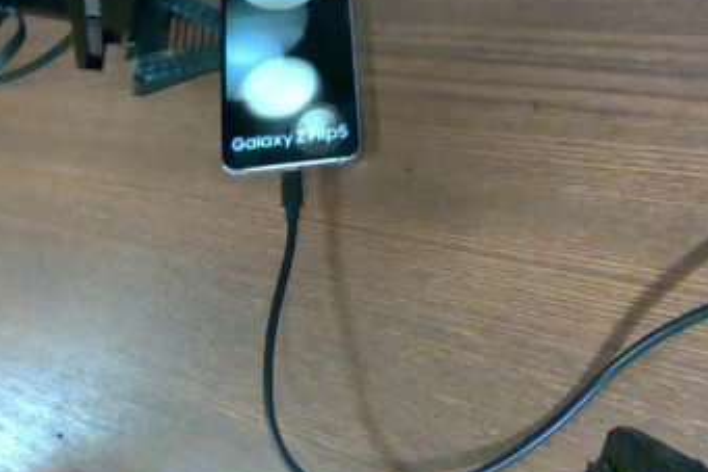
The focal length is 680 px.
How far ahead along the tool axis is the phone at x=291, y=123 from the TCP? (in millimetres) 254
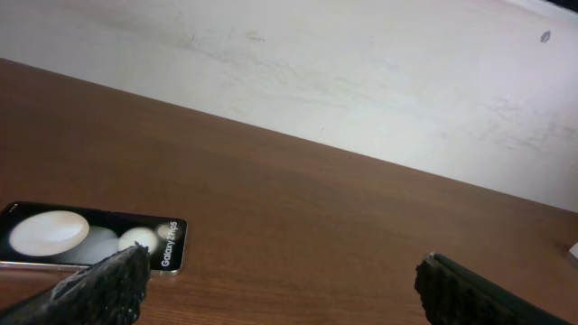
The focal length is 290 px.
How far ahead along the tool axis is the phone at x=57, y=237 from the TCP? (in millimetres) 137
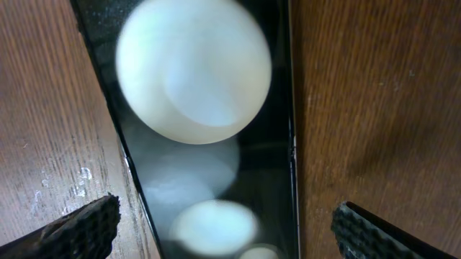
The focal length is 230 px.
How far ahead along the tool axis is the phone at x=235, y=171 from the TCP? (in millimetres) 14
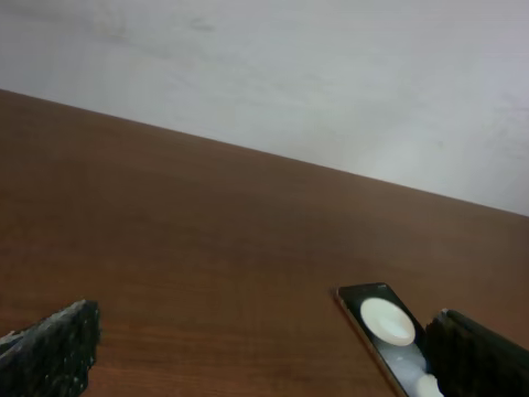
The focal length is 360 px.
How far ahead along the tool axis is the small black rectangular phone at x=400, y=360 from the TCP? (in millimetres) 151
